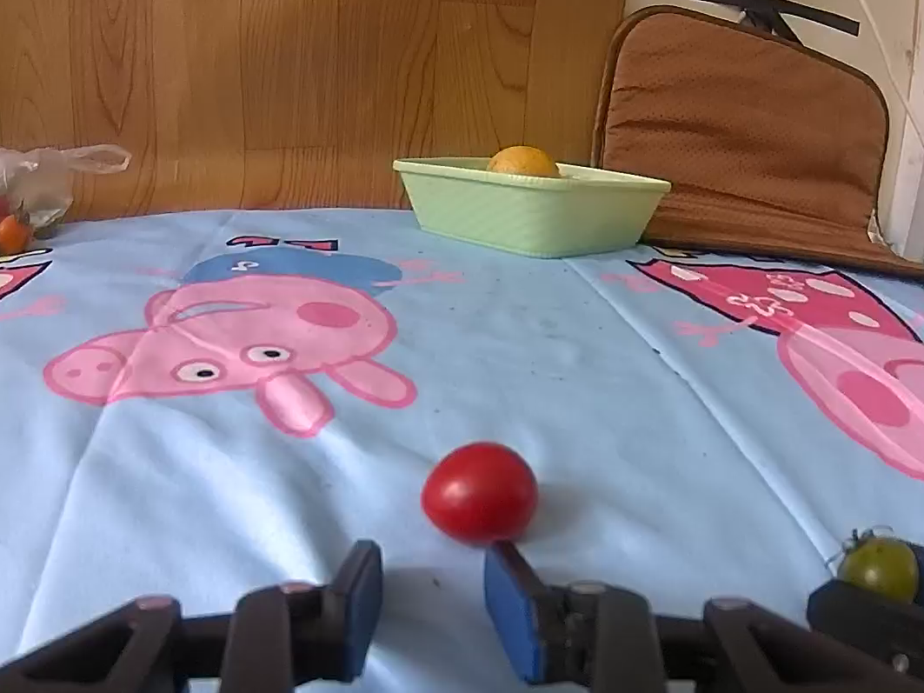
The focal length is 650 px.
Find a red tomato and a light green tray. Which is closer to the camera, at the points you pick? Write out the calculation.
Red tomato: at (480, 491), depth ≈ 16.8 cm
Light green tray: at (526, 212), depth ≈ 39.9 cm
Compare the depths: 16.8 < 39.9
Answer: red tomato
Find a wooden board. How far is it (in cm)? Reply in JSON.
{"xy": [262, 3], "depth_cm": 48.3}
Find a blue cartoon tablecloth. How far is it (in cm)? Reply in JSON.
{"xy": [514, 350], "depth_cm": 28.5}
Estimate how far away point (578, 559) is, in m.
0.17
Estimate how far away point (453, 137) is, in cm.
58.3
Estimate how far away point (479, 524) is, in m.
0.17
